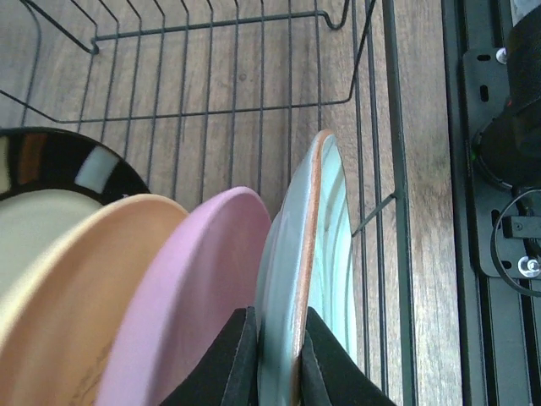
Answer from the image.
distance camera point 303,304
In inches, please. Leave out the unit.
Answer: 3.2
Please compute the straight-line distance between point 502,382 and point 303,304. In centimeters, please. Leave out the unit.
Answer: 24.9
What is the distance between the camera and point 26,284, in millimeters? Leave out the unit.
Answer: 102
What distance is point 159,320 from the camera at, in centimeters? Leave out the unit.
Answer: 9.0
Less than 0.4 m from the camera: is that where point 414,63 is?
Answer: yes
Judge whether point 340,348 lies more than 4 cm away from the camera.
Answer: yes
